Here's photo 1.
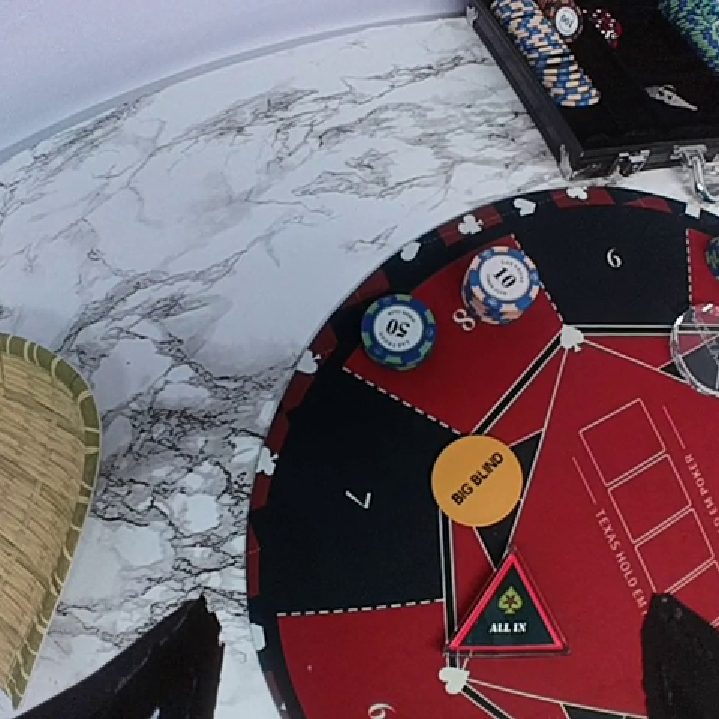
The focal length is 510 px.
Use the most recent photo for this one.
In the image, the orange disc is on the right.
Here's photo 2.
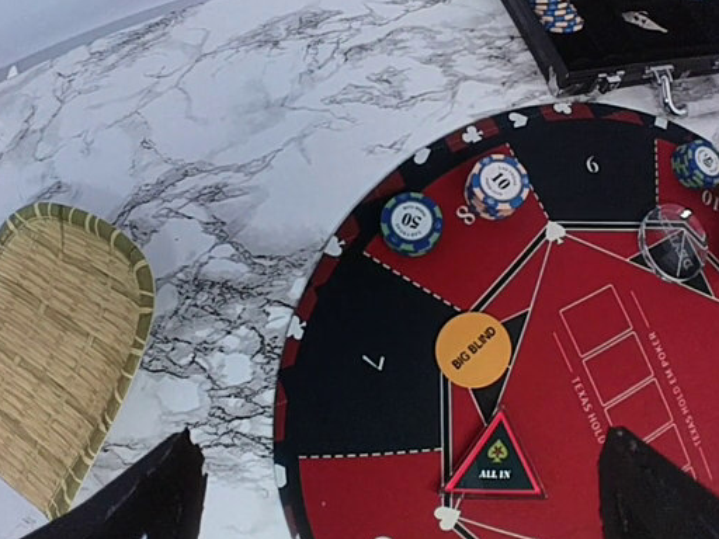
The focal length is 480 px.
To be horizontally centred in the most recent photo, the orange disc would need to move left.
